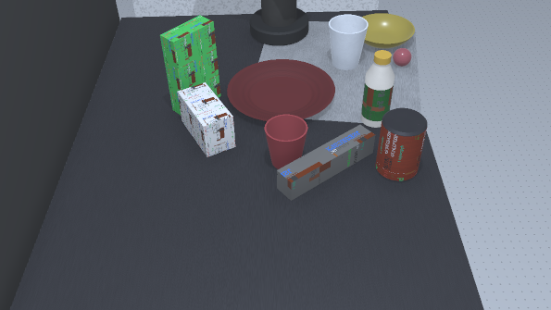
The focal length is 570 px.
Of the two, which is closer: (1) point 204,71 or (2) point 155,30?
(1) point 204,71

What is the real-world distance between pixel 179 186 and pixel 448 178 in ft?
4.930

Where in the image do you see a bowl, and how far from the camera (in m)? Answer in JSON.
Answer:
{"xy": [387, 31], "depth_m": 1.370}

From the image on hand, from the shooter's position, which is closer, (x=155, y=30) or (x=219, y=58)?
(x=219, y=58)

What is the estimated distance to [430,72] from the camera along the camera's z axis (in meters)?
2.783

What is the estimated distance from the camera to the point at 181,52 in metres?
1.053

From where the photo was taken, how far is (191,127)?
1082mm

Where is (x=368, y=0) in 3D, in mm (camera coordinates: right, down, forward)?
(263, -440, 1637)

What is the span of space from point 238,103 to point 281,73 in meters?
0.145

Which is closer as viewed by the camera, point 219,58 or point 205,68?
point 205,68

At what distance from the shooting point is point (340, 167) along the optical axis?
1.010 meters

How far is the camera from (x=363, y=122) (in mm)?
1117

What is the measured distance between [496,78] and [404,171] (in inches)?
78.11

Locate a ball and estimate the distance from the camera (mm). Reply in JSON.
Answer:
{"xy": [402, 56], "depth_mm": 1237}

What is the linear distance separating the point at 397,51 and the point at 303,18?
253 millimetres

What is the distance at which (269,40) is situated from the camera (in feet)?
4.359

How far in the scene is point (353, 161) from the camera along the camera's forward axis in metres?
1.026

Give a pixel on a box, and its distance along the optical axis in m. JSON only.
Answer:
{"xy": [206, 119], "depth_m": 1.016}

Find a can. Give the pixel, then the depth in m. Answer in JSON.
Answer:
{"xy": [400, 143], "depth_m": 0.938}

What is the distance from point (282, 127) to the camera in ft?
3.374

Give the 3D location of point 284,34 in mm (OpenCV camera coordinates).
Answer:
(21, -277, 1316)
